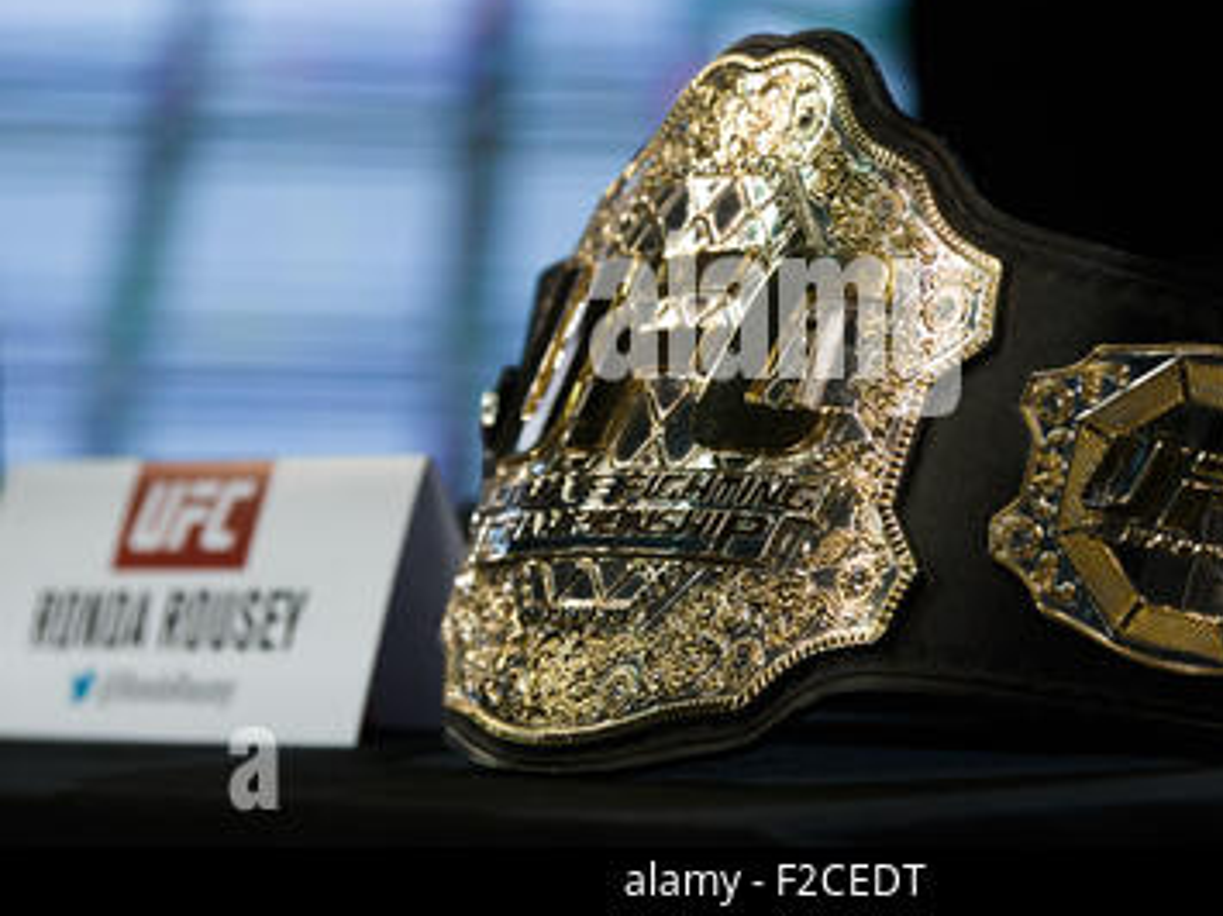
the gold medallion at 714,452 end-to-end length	29.1 centimetres
